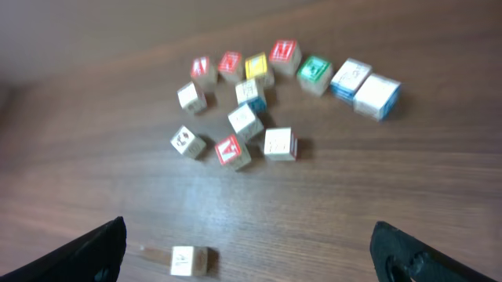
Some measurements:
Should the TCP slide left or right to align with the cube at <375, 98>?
Right, that's it.

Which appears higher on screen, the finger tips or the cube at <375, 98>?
In the image, the cube at <375, 98> appears higher than the finger tips.

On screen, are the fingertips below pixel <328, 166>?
Yes.

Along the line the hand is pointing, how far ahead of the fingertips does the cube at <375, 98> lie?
0.178 m.

